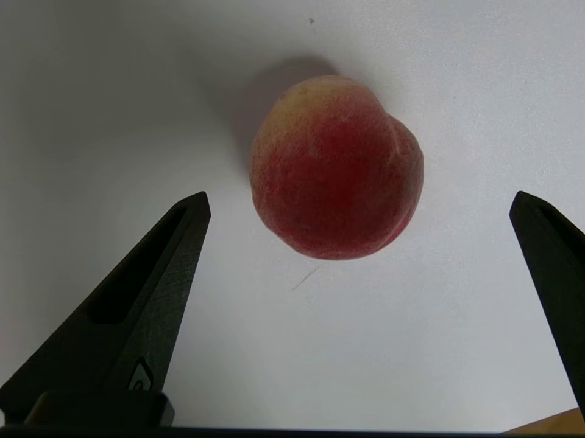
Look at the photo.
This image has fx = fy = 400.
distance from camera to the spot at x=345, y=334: 24.5 cm
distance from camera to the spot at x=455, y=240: 22.3 cm
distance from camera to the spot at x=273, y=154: 14.3 cm
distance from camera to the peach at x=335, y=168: 13.0 cm
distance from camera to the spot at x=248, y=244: 22.1 cm
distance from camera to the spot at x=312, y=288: 23.2 cm
